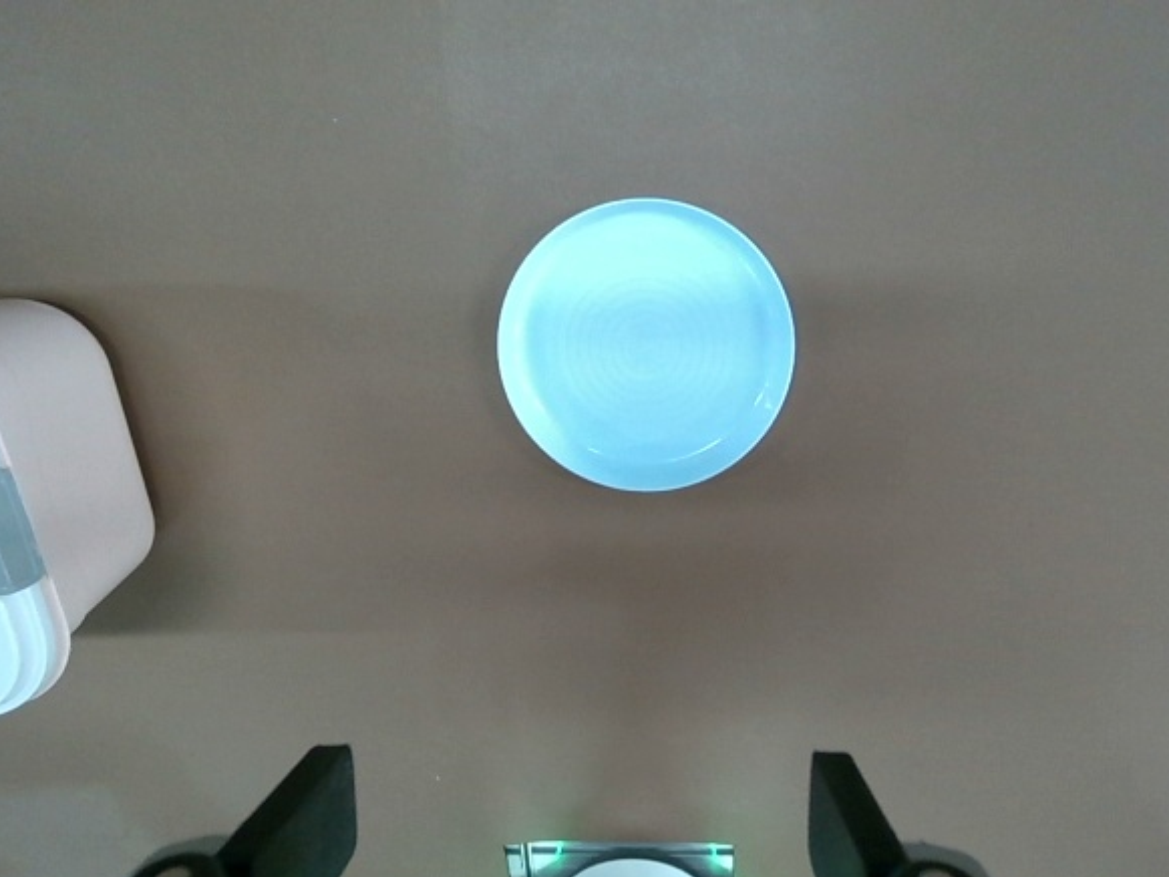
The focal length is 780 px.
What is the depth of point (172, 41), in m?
0.439
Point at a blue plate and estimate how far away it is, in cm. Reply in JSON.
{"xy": [648, 344], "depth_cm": 49.7}
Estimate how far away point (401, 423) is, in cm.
52.5
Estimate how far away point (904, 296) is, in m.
0.484
